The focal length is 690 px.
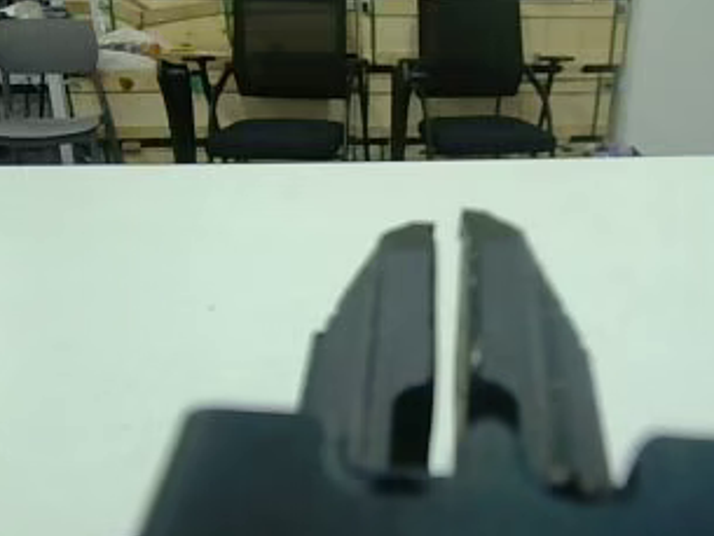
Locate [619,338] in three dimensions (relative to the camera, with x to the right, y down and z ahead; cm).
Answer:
(13.5, 3.6, 34.3)

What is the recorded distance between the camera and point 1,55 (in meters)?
2.596

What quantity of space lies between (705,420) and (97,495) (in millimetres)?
239

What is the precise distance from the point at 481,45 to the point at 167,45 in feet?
4.096

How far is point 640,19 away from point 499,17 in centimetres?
57.2

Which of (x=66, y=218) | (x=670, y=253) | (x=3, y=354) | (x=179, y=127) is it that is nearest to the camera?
(x=3, y=354)

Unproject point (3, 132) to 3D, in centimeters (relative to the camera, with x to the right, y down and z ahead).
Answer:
(-112.2, -43.2, 238.7)

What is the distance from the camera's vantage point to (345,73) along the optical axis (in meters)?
2.820

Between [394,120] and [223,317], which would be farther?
[394,120]

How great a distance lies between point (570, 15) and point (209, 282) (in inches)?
112.73

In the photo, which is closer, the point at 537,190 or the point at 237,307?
the point at 237,307

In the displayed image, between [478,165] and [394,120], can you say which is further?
[394,120]

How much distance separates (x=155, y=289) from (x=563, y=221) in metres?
0.299

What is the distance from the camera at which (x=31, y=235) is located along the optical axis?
51.9 cm

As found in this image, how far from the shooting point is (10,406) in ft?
1.032

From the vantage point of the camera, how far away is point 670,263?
1.417ft

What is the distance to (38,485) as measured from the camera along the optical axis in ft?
0.868

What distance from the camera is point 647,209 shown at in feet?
1.781

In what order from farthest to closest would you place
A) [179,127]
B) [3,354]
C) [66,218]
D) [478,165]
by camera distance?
[179,127] > [478,165] > [66,218] > [3,354]

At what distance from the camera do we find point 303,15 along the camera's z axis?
274.6cm

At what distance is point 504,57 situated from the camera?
9.175 ft

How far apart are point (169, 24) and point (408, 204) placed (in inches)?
102.23

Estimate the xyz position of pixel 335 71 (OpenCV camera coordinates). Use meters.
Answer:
(-0.079, -0.782, 2.815)
